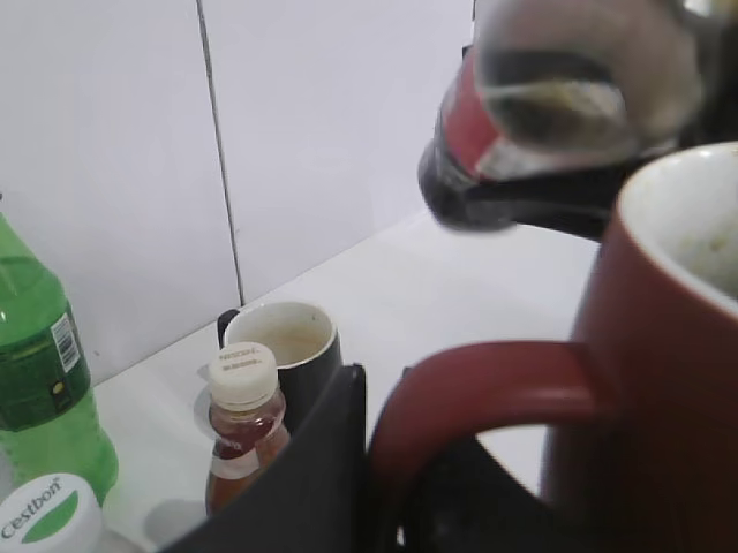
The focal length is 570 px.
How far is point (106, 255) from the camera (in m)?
0.466
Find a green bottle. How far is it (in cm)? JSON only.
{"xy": [52, 432], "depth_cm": 33.7}
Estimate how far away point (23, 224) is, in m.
0.410
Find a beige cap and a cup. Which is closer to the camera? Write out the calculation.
Beige cap: at (245, 383), depth ≈ 26.8 cm
Cup: at (637, 396), depth ≈ 7.5 cm
Compare the depths: 7.5 < 26.8
Answer: cup
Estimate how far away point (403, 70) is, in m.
0.683
